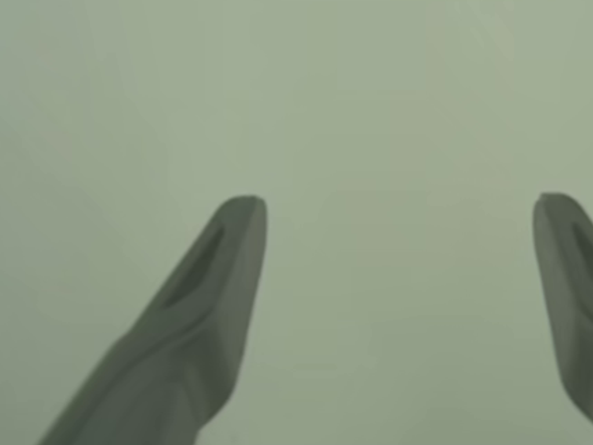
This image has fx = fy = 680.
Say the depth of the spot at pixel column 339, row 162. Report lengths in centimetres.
approx. 38.9 cm

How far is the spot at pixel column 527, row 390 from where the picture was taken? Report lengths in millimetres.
approx. 381 mm

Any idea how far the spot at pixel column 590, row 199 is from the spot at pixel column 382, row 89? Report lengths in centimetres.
approx. 12.8 cm

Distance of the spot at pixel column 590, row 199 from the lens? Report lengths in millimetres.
approx. 334 mm

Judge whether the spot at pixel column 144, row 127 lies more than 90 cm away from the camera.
no

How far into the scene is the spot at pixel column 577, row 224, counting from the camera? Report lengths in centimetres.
approx. 9.4 cm

